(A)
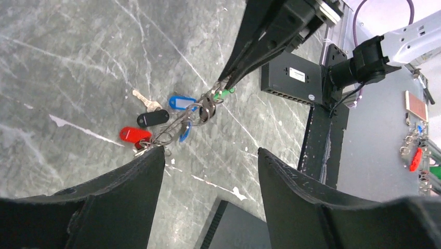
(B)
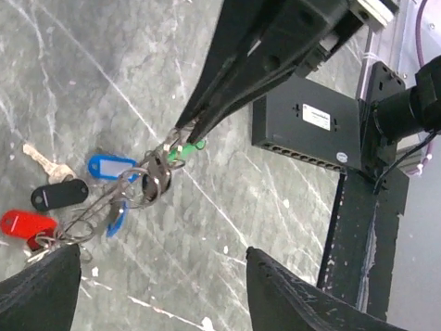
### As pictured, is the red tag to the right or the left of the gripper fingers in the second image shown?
left

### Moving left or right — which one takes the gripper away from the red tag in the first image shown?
right

